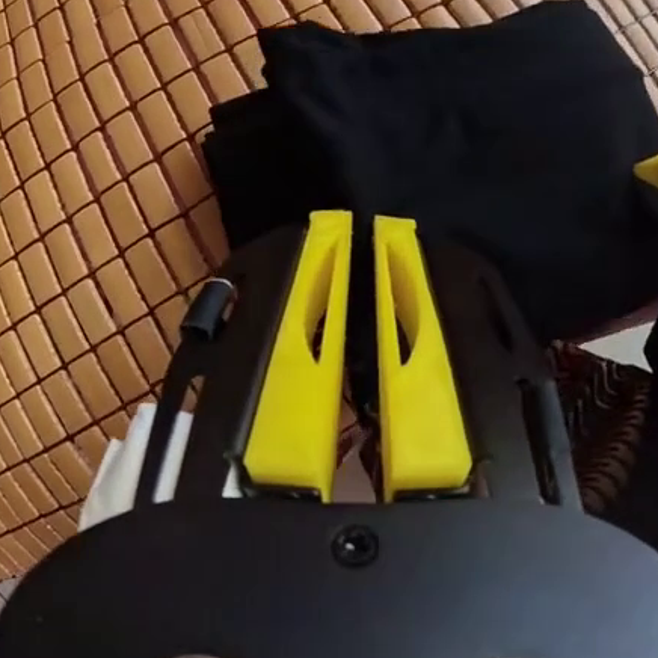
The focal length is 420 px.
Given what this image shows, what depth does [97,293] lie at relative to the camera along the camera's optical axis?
0.256m

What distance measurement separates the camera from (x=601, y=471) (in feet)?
0.947

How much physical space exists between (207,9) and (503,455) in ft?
1.010

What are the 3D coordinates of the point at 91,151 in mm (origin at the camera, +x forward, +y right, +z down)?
(243, -163, -108)

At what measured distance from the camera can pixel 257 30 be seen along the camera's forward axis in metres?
0.230

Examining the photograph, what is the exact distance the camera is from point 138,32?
0.231 meters

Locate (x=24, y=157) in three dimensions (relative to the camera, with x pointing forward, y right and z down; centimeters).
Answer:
(24.3, -22.0, -10.4)

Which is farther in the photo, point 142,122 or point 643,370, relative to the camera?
point 643,370

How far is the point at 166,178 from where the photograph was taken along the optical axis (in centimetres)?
24.7

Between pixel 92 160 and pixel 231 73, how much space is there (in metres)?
0.111

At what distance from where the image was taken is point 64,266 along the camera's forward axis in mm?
254

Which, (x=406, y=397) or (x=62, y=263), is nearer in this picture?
(x=406, y=397)

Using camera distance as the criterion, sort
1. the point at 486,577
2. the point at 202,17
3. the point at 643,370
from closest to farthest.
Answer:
the point at 486,577 → the point at 202,17 → the point at 643,370

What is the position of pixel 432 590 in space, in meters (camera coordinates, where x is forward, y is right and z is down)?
(0.050, 0.012, 0.035)

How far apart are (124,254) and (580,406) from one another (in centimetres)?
39.0

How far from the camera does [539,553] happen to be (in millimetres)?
51

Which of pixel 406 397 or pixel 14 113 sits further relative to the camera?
pixel 14 113

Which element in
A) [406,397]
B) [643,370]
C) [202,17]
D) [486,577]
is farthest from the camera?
[643,370]

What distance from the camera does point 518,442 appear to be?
68 mm

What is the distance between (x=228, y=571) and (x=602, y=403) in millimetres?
372

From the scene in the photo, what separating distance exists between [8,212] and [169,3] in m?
0.188

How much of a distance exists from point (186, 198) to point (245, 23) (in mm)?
126

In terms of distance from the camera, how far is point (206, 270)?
0.253m
